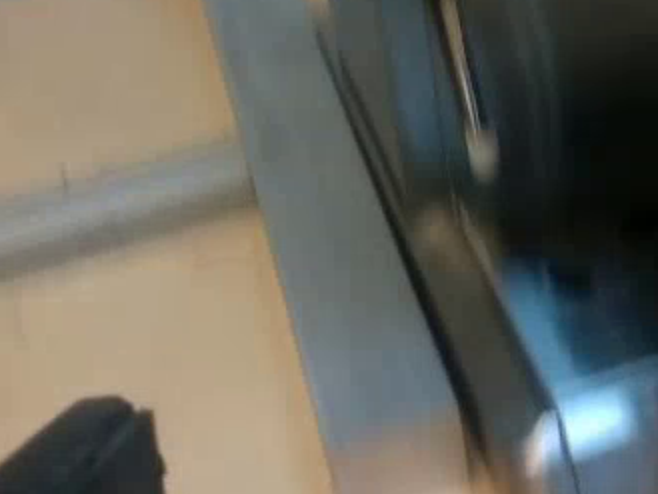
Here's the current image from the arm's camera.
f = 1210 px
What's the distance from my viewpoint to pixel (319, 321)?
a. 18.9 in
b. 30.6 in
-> a.
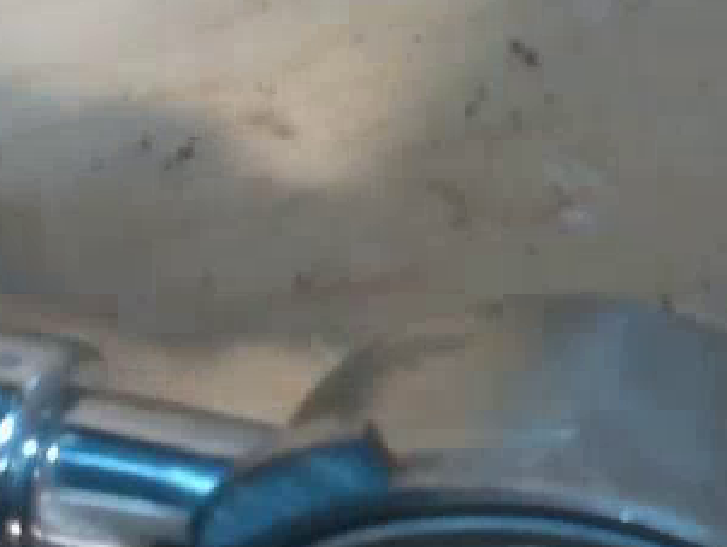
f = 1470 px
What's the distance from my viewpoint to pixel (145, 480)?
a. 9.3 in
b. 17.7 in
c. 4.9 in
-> c.
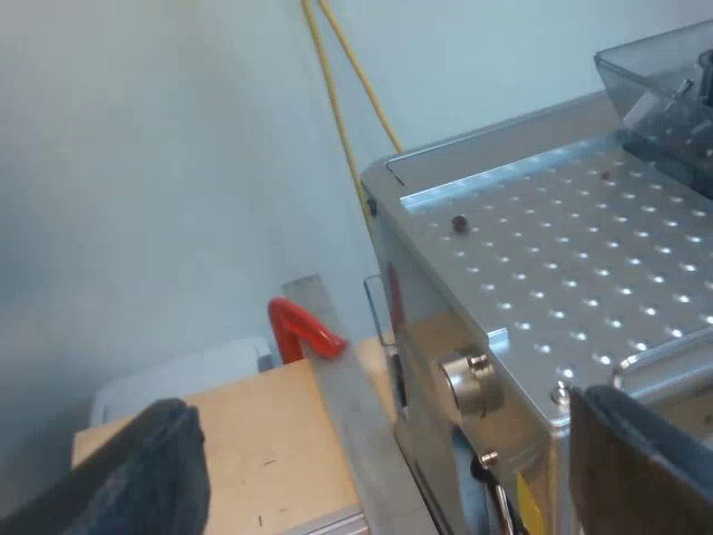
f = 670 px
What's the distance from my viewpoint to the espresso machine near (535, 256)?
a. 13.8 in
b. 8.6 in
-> a.
